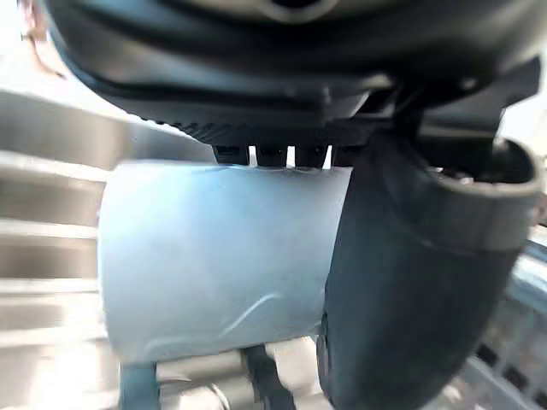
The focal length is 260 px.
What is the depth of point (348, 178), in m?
0.085
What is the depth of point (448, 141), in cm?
5.1
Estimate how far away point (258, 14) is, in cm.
3.7
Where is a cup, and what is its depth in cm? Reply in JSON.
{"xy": [214, 256], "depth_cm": 7.3}
